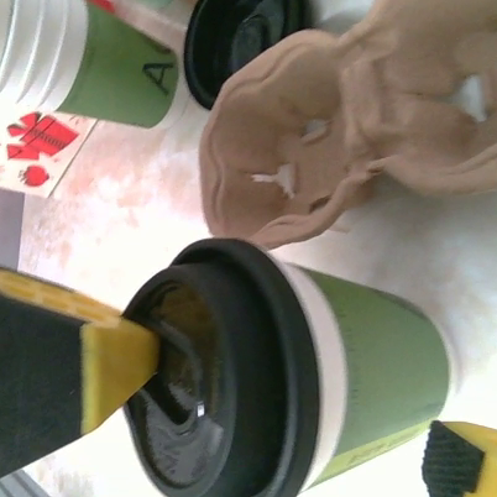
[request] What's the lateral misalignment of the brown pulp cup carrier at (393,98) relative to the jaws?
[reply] Roughly 78 millimeters to the right for the brown pulp cup carrier at (393,98).
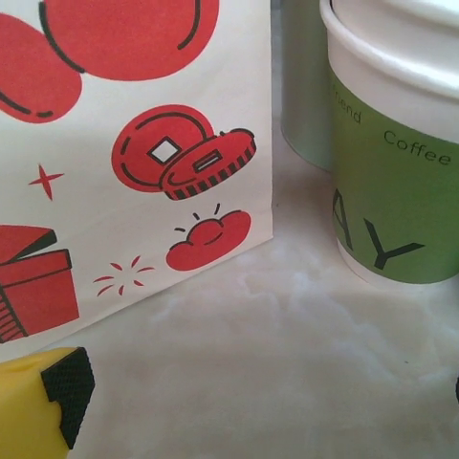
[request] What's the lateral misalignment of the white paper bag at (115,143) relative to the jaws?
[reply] Roughly 47 millimeters to the left for the white paper bag at (115,143).
